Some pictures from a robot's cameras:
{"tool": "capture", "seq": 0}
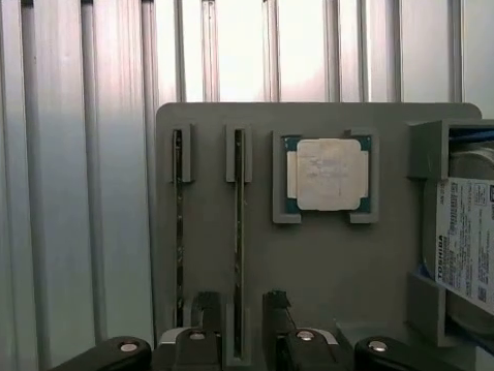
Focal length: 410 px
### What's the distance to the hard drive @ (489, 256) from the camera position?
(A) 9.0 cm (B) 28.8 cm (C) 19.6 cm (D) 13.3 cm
C

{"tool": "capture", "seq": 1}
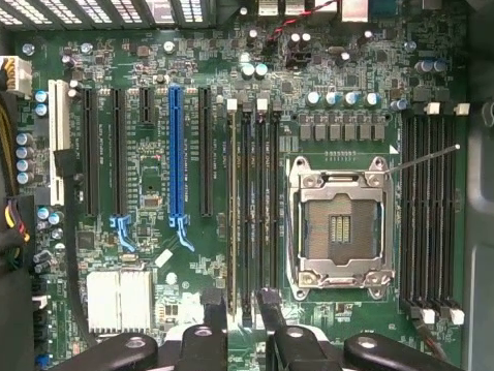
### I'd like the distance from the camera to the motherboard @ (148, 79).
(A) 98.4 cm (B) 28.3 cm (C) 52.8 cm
B

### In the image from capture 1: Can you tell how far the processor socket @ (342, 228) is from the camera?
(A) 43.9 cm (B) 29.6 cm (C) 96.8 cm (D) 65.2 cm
B

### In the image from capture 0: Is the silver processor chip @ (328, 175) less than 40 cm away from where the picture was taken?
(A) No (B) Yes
B

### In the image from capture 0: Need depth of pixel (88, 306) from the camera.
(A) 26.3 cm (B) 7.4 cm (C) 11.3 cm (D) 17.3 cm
A

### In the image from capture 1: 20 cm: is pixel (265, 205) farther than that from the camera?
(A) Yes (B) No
A

